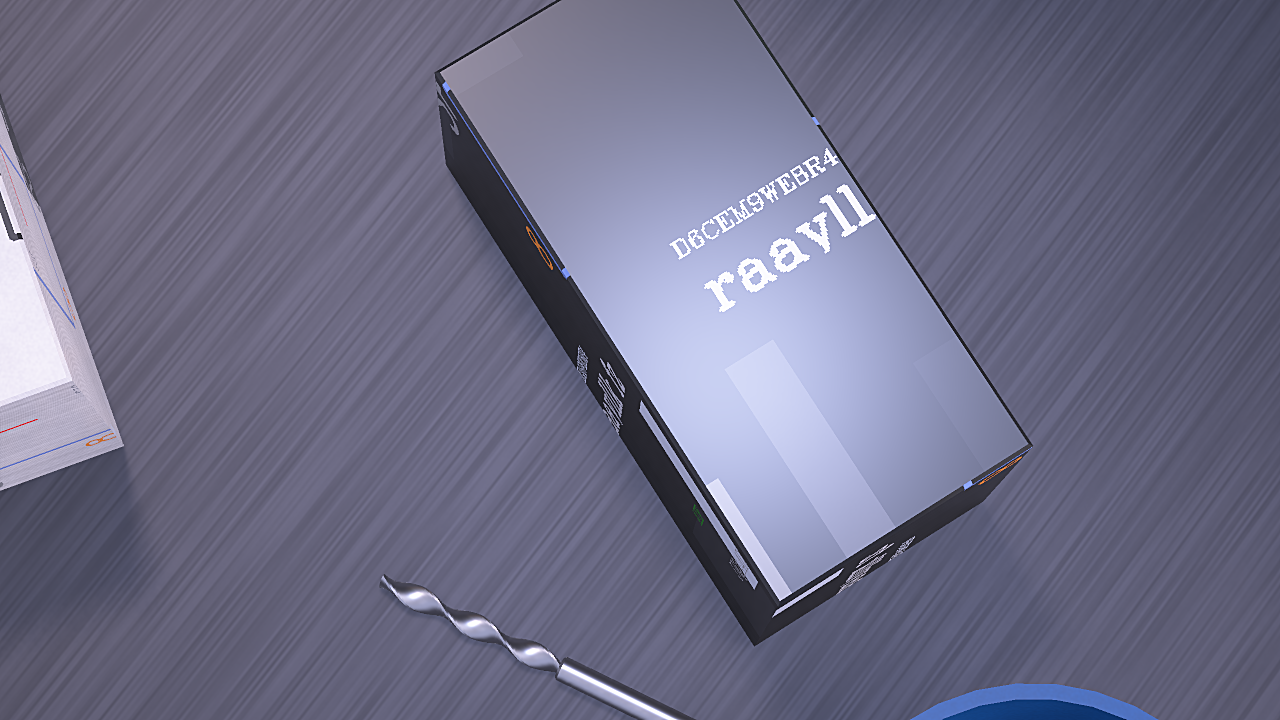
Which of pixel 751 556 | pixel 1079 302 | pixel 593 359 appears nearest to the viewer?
pixel 751 556

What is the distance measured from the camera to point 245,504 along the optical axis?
661 millimetres

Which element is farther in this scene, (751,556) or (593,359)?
(593,359)

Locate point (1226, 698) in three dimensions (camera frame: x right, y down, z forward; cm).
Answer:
(12.7, 7.3, 65.9)

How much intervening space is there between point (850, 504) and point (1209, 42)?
0.540 ft

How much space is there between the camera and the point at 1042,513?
0.67 m

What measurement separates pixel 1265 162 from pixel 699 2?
150 millimetres

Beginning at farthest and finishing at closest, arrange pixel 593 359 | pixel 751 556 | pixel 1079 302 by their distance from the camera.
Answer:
pixel 1079 302
pixel 593 359
pixel 751 556

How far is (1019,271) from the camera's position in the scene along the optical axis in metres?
0.68

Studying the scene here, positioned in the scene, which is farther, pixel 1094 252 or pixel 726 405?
pixel 1094 252

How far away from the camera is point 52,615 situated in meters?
0.66

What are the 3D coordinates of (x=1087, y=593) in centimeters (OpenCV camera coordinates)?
(9.8, 5.1, 66.3)

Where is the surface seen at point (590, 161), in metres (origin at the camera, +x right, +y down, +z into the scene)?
(-0.010, -0.040, 0.605)

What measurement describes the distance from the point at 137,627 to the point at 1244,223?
10.25 inches

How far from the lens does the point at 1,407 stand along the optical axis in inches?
23.23

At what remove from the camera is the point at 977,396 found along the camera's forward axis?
598 mm

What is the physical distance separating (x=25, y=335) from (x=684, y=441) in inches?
5.11

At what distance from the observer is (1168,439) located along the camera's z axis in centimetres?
67.0

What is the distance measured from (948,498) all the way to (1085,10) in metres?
0.15

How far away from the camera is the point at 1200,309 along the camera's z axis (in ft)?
2.22

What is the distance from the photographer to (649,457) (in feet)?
2.10

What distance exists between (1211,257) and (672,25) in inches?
5.74
